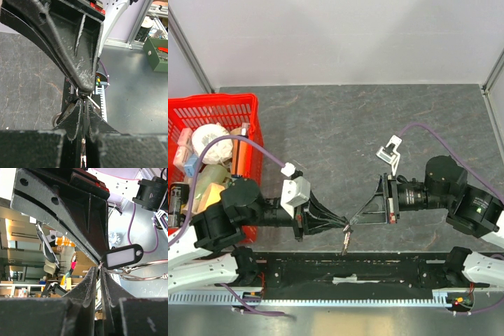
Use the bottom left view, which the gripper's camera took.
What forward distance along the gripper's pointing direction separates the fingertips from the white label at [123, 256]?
1.1cm
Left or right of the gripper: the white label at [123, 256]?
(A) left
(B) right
B
